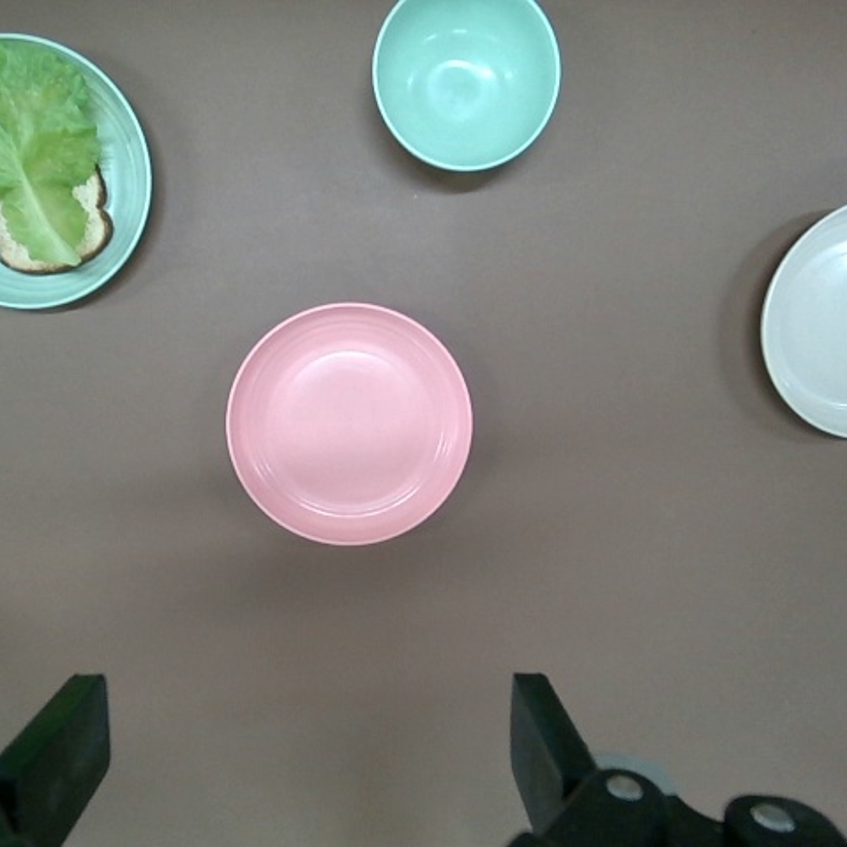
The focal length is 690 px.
* **three-part gripper move to the pink plate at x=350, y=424:** Right by 0.006 metres, up by 0.032 metres, forward by 0.411 metres
